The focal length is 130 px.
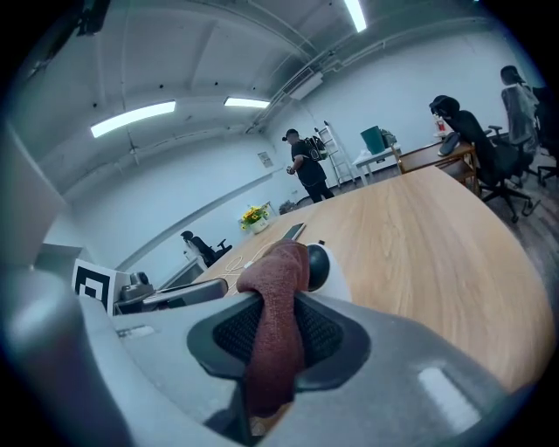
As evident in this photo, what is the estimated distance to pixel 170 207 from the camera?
7.185 ft

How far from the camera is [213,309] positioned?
64mm

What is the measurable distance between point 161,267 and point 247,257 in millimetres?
2597

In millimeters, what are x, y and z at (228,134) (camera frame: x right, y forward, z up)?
(-1555, 3289, 2669)

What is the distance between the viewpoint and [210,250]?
2161mm

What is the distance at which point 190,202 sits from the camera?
247.7 cm

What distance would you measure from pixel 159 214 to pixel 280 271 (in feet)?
10.06

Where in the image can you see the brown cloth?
(278,289)

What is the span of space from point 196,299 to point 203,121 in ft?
12.59

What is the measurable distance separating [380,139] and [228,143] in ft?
11.98

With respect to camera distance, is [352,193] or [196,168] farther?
[196,168]

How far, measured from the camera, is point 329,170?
372.6 cm

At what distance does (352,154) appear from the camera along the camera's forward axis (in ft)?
10.24

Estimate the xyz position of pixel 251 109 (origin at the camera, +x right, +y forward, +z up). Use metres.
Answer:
(-0.840, 3.034, 3.304)

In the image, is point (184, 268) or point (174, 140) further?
point (174, 140)

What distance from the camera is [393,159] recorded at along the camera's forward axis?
2.46m

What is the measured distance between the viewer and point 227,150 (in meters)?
3.23

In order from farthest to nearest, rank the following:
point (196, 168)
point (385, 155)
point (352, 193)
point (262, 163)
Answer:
point (262, 163)
point (196, 168)
point (385, 155)
point (352, 193)
